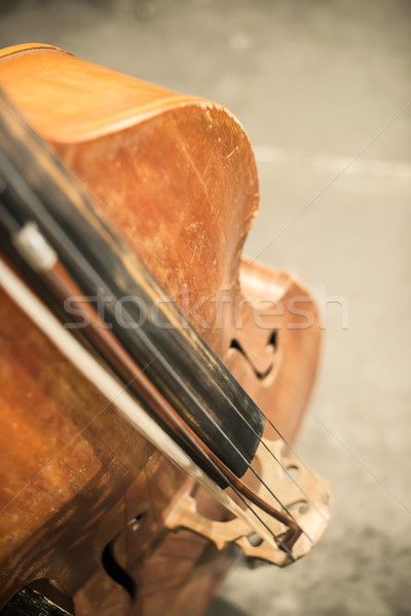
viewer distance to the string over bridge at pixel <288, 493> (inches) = 28.3
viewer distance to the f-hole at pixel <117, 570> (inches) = 28.0
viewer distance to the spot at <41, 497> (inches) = 23.0
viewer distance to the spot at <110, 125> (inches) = 21.1
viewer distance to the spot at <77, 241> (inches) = 20.3
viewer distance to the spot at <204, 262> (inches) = 25.1
